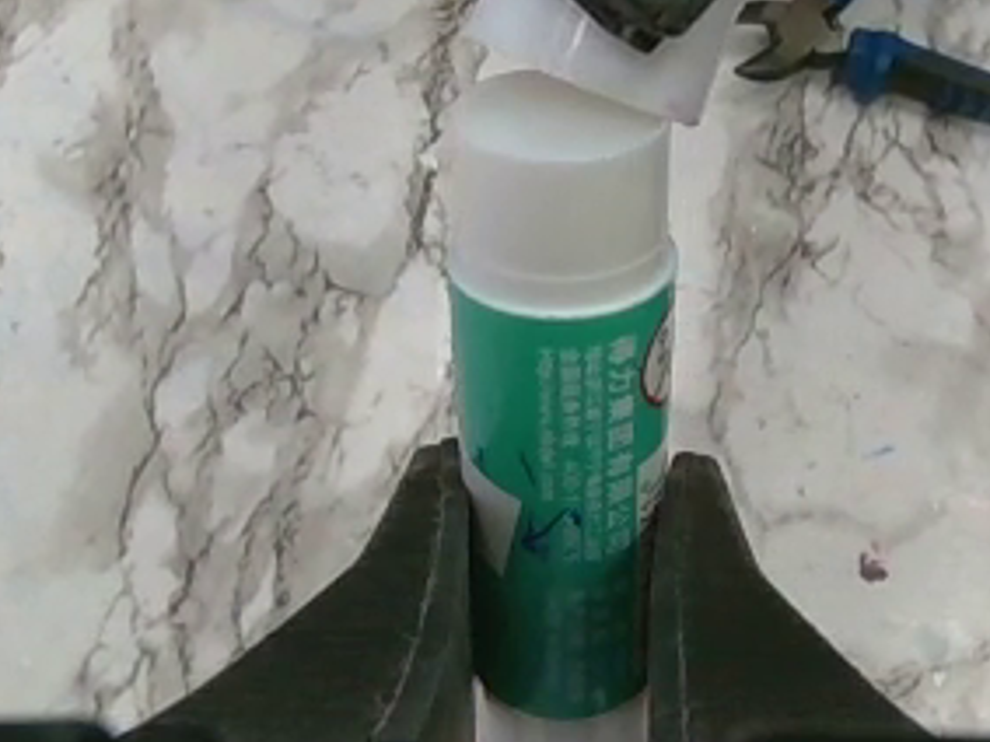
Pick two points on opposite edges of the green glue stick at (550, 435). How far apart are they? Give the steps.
Physical size ≈ 1.7 cm
Opposite edges: (463, 435), (662, 435)
Apparent size = 662 - 463 = 199 px
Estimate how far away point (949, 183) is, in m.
0.462
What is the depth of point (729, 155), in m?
0.456
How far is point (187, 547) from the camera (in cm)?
38.0
